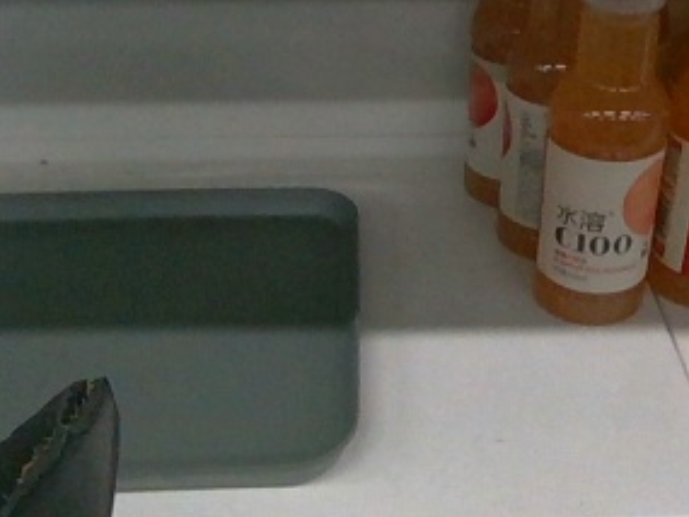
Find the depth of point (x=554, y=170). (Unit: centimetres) Around 50.5cm.
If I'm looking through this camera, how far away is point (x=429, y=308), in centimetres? Around 56.7cm.
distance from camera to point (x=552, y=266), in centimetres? Around 53.3cm.
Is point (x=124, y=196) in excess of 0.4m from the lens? Yes.
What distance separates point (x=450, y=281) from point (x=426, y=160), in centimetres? Around 14.4cm.
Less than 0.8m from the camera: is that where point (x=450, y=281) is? Yes.
